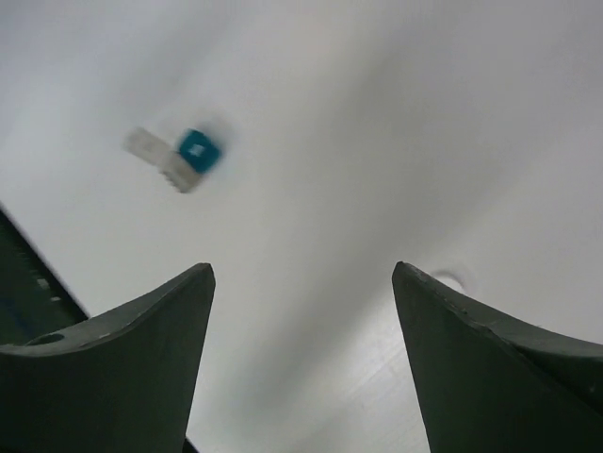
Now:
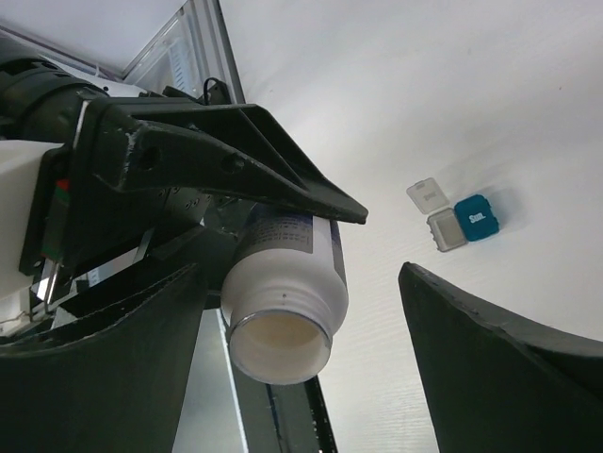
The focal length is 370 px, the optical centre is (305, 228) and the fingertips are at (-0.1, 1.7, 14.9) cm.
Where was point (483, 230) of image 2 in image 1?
[208, 160]
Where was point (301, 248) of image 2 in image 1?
out of view
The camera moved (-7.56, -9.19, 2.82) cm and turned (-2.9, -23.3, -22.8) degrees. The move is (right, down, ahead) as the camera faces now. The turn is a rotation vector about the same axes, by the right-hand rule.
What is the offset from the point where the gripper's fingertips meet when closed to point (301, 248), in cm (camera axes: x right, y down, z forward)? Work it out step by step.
In image 1: out of view, so can't triangulate
Depth by eye ≈ 13.9 cm
Right of the camera = (x − centre x) × depth / focal length = (301 − 305) × 13.9 / 370 = -0.2 cm
Down from the camera = (y − centre y) × depth / focal length = (248 − 228) × 13.9 / 370 = 0.8 cm
Offset = (right, down, depth) − fingertips = (-0.2, 0.8, 13.9) − (-0.1, 1.7, 14.9) = (-0.1, -0.9, -1.0) cm
Would the fingertips close on that exact spot? maybe
